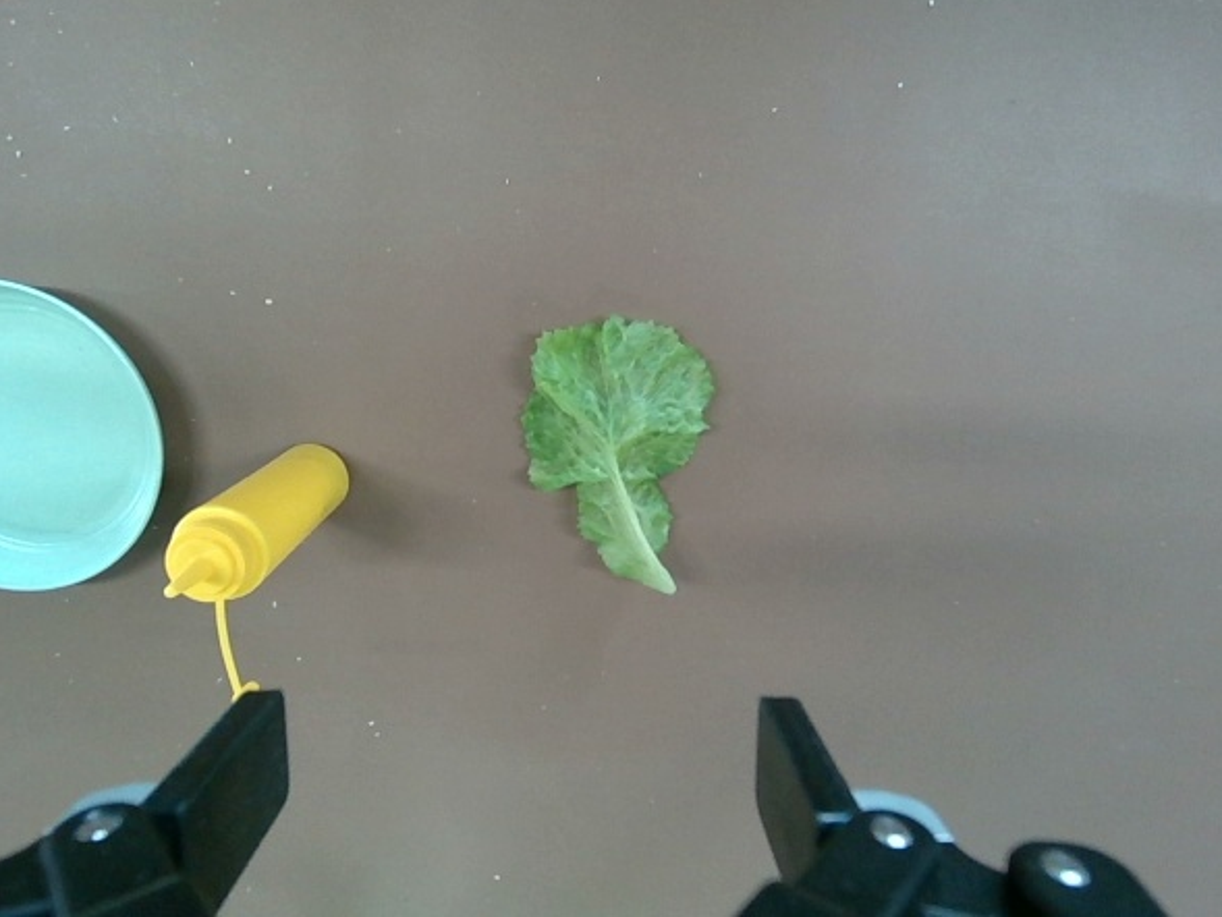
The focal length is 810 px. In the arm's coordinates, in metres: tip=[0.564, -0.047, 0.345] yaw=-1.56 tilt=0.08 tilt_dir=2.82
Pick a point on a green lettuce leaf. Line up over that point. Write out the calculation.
Green lettuce leaf: at (617, 430)
Where the gripper would land: (573, 416)
Error right in the picture: about 0.026 m
Error up in the picture: about -0.009 m
Picture right, in the arm's axes = (cos(yaw), sin(yaw)) = (cos(-1.56), sin(-1.56)) = (0.011, -1.000)
Picture up, in the arm's axes = (-sin(yaw), cos(yaw)) = (1.000, 0.011)
Move = error right * picture right + error up * picture up = 0.026 * (0.011, -1.000) + (-0.009) * (1.000, 0.011) = (-0.009, -0.026) m
Goal = tip + move = (0.564, -0.047) + (-0.009, -0.026) = (0.555, -0.073) m
Distance to move = sqrt((-0.009)^2 + (-0.026)^2) = 0.028 m
Lined up before the move (within 0.02 m)? 0.028 >= 0.02, so no
